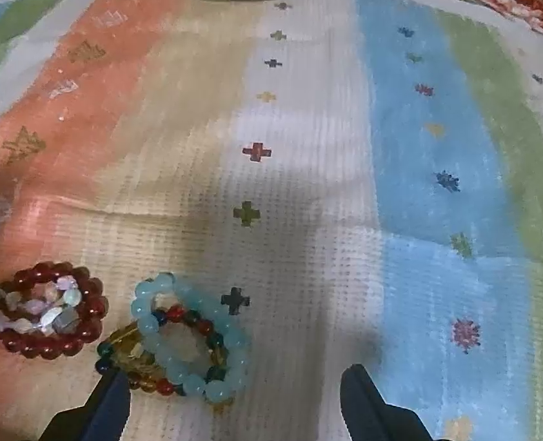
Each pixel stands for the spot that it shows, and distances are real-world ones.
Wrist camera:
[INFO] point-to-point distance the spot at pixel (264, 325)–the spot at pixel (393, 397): 0.08 meters
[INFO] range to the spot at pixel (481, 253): 0.24 meters
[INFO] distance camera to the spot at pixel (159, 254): 0.23 meters
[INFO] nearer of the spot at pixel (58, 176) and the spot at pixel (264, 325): the spot at pixel (264, 325)
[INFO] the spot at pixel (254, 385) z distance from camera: 0.19 meters
